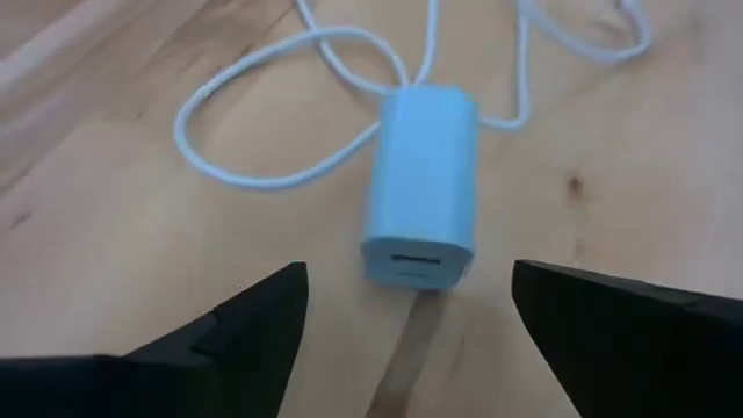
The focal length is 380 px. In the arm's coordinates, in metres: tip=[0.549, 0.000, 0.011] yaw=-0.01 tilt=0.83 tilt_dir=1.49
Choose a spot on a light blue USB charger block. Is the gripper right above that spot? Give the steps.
Light blue USB charger block: at (420, 191)
Going straight down, the gripper lands at: (411, 274)
Gap right in the picture ≈ -0.001 m
Gap up in the picture ≈ 0.015 m
Picture right, in the arm's axes = (cos(yaw), sin(yaw)) = (cos(-0.01), sin(-0.01)) = (1.000, -0.010)
Picture up, in the arm's axes = (-sin(yaw), cos(yaw)) = (0.010, 1.000)
Move = gap right × picture right + gap up × picture up = -0.001 × (1.000, -0.010) + 0.015 × (0.010, 1.000) = (-0.001, 0.015) m
Target = tip + move = (0.549, 0.000) + (-0.001, 0.015) = (0.548, 0.015) m
Distance to move = √((-0.001)² + 0.015²) = 0.015 m
Lined up (within 0.02 m)? 0.015 < 0.02, so yes
